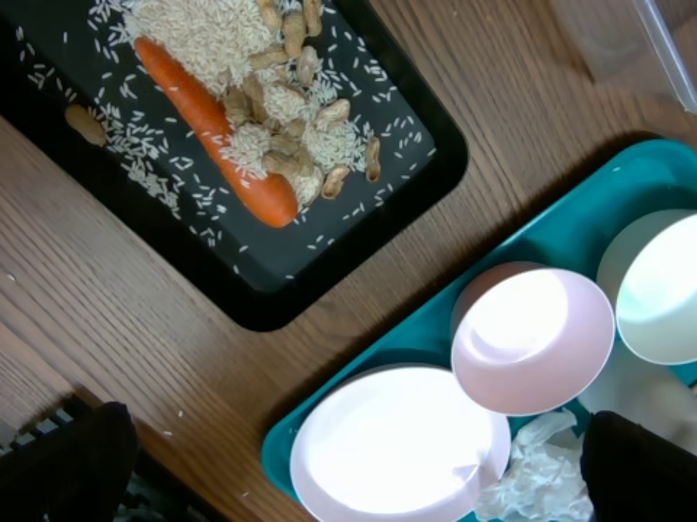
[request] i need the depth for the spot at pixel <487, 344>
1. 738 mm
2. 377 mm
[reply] 2. 377 mm
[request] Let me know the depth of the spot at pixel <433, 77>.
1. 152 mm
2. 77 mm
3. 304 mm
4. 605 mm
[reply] 3. 304 mm
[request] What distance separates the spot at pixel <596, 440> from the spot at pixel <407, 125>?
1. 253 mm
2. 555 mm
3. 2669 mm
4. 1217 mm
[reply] 1. 253 mm
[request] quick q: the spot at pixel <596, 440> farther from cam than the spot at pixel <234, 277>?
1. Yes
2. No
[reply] 2. No
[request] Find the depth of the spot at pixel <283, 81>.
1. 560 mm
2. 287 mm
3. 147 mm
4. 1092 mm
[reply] 2. 287 mm
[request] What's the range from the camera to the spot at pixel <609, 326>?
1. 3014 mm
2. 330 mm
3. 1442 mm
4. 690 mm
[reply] 2. 330 mm
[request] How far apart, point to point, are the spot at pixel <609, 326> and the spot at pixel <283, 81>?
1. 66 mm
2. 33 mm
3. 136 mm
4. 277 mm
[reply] 4. 277 mm
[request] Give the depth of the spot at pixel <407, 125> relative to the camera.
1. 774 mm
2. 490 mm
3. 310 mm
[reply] 3. 310 mm
